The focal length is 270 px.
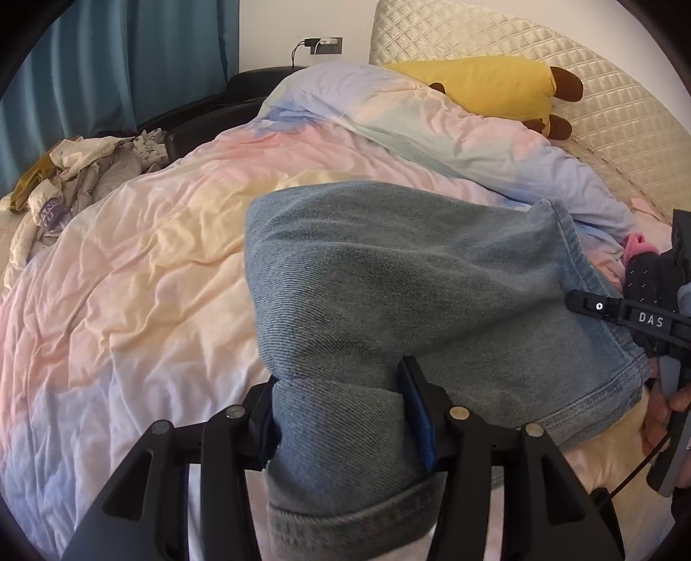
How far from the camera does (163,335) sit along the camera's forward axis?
0.194 metres

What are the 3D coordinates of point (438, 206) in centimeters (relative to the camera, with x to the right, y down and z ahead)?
(7.0, -6.6, 18.2)

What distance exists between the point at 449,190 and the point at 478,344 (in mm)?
278

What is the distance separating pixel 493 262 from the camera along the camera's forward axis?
17.0 centimetres

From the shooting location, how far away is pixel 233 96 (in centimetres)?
105.1

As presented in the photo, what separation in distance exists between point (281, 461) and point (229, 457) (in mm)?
24

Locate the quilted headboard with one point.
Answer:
(605, 95)

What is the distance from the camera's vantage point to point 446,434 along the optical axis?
7.0cm

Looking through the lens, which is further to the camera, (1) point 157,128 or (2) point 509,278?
(1) point 157,128

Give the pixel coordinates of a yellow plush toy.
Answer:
(488, 86)

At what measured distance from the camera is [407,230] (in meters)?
0.161

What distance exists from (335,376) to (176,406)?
154 mm

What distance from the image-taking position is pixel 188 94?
0.926m

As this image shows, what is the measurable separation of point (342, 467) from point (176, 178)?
1.381 ft

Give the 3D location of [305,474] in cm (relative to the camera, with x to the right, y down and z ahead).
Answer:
(-1.3, 5.8, 7.0)

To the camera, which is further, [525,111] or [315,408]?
[525,111]

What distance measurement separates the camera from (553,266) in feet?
0.577

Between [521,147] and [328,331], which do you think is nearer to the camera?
[328,331]

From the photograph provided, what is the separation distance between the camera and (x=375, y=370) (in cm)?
10.7
